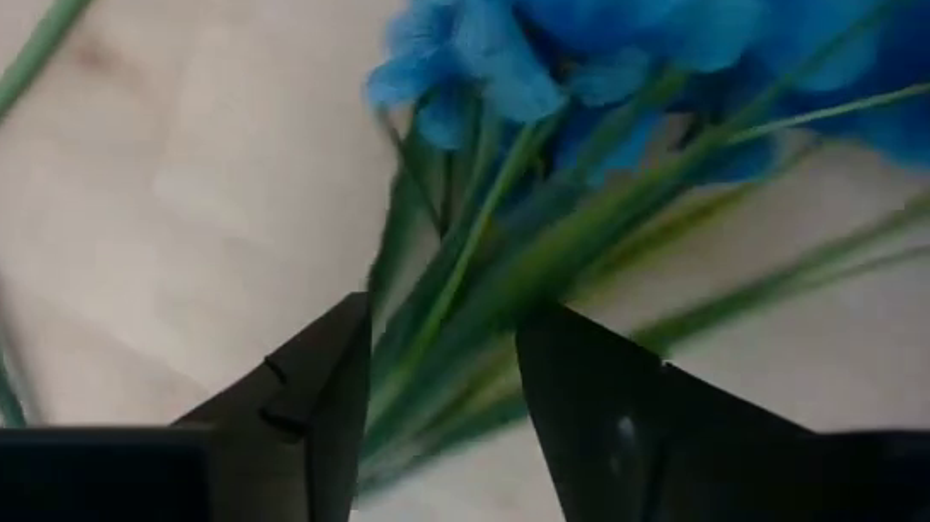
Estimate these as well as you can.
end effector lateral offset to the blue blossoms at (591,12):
right: 20 mm
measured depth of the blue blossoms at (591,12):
82 mm
